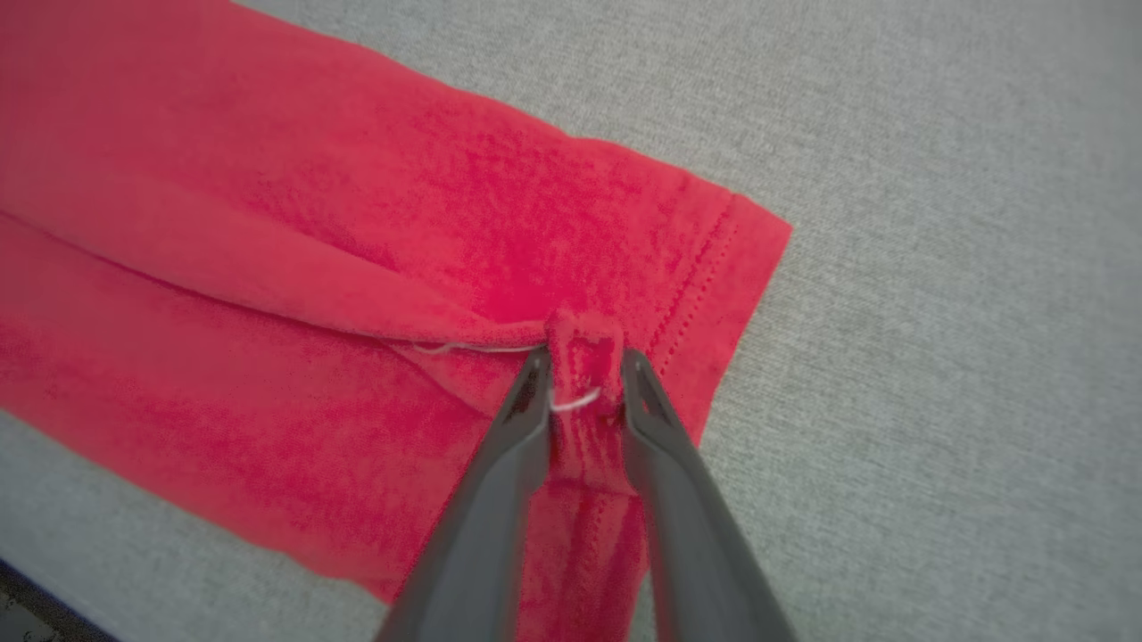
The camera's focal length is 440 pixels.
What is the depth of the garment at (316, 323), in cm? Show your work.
Actual size ≈ 13.7 cm
Edges: (237, 533), (413, 71)
Size in the image = √((413 - 237)² + (533 - 71)²) = 494 px
Distance from the camera = focal length × actual size / size in the image = 440 × 13.7 / 494 = 12.2 cm
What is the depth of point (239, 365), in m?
0.115
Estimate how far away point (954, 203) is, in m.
0.136
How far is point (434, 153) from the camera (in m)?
0.125
